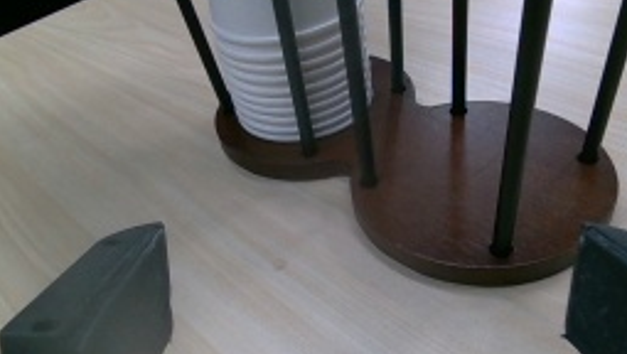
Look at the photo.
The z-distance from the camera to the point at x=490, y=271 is 0.19 meters.
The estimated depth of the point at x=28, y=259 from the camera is 0.25 meters.
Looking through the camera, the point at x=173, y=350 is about 0.19 meters away.
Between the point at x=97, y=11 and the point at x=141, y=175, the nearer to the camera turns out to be the point at x=141, y=175.
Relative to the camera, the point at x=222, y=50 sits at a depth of 0.25 meters.
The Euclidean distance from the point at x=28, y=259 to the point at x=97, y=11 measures 0.31 meters.
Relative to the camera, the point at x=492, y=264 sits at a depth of 0.19 meters.
